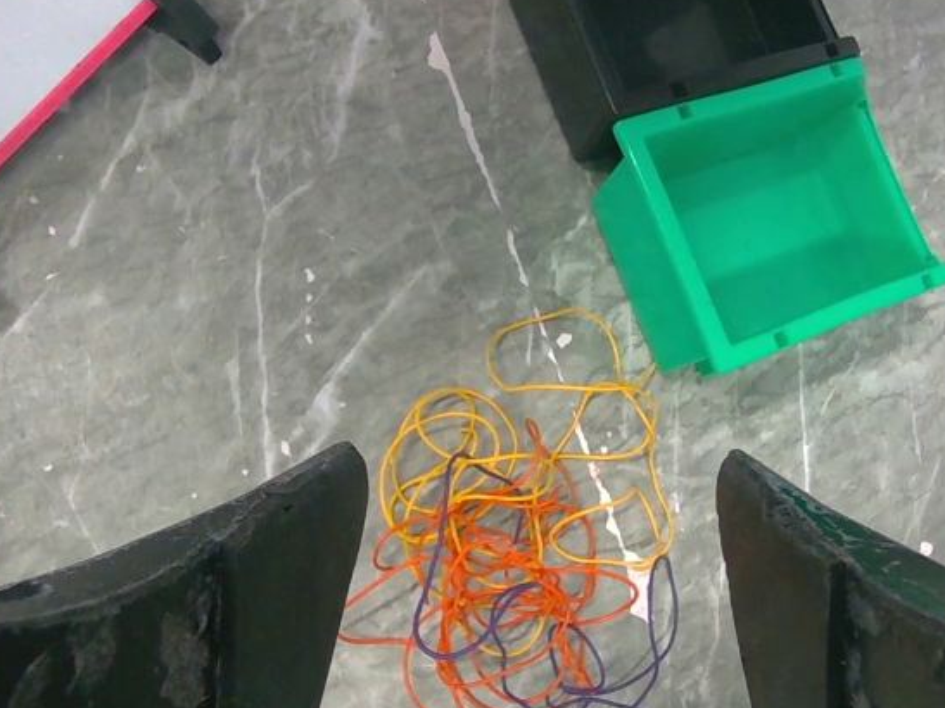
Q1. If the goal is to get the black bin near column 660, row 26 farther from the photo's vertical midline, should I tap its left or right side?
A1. Left.

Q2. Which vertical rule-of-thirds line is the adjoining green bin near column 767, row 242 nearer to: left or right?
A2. Right.

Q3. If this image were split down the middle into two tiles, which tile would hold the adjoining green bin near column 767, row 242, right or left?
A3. Right.

